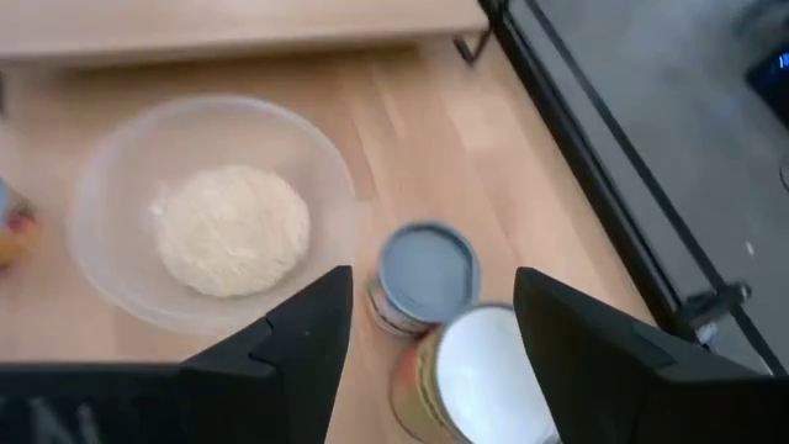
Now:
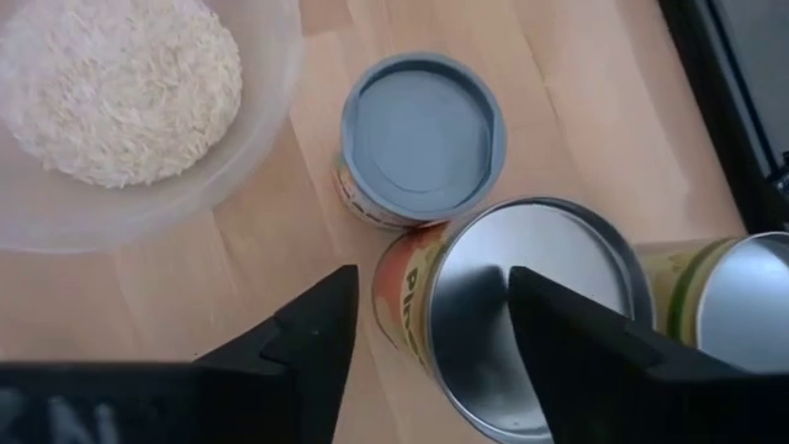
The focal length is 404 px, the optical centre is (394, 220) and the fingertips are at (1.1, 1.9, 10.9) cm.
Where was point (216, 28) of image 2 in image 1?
[296, 200]
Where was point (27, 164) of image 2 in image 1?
[170, 280]
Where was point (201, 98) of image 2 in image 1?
[283, 241]
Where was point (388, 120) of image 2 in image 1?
[408, 259]
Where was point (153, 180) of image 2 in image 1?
[248, 293]
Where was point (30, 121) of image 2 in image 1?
[176, 253]
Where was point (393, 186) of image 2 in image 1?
[409, 300]
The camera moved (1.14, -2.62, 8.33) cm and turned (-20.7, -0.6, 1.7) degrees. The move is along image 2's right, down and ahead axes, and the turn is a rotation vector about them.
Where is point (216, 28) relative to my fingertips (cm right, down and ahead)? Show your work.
In image 1: (296, 200)
Lens distortion: small
Corrected for the turn = (296, 200) rotated by (20.7, 0.6, -1.7) degrees = (289, 48)
Parallax in x = 289 − 216 = 73 px
Pixels from centre = 289 − 394 = -105 px
Depth = (focal length × move right − pixels from centre × move ahead) / parallax = (404 × 1.14 − (-105) × 8.33) / 73 = (460.56 − (-874.65)) / 73 = 1335.21 / 73 = 18.3 cm
Right of the camera = (x − centre x) × depth / focal length = (216 − 394) × 18.3 / 404 = -8.1 cm
Down from the camera = (y − centre y) × depth / focal length = (28 − 220) × 18.3 / 404 = -8.7 cm
Offset = (right, down, depth) − fingertips = (-8.1, -8.7, 18.3) − (1.1, 1.9, 10.9) = (-9.2, -10.6, 7.4) cm
Between the fingers? no
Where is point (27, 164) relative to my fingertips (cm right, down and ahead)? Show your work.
In image 1: (170, 280)
Lens distortion: small
Corrected for the turn = (170, 280) rotated by (20.7, 0.6, -1.7) degrees = (173, 139)
Parallax in x = 173 − 27 = 146 px
Pixels from centre = 173 − 394 = -221 px
Depth = (focal length × move right − pixels from centre × move ahead) / parallax = (404 × 1.14 − (-221) × 8.33) / 146 = (460.56 − (-1840.93)) / 146 = 2301.49 / 146 = 15.8 cm
Right of the camera ≈ -14.6 cm
Down from the camera ≈ -2.2 cm
Offset = (right, down, depth) − fingertips = (-14.6, -2.2, 15.8) − (1.1, 1.9, 10.9) = (-15.7, -4.1, 4.9) cm
Between the fingers? no
